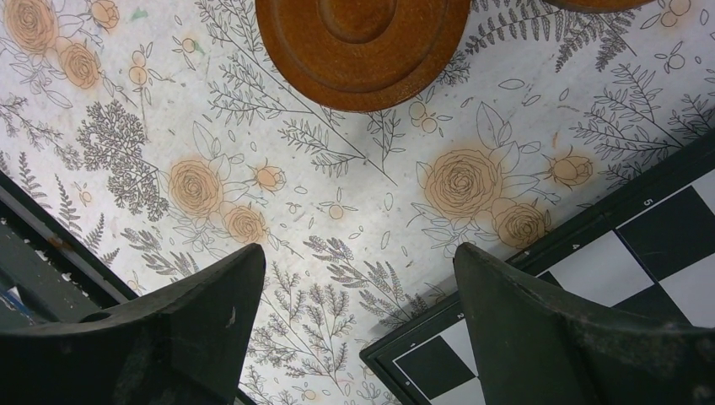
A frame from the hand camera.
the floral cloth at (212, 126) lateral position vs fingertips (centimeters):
left by 9
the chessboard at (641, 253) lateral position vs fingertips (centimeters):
right by 14
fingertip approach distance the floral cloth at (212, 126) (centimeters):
10
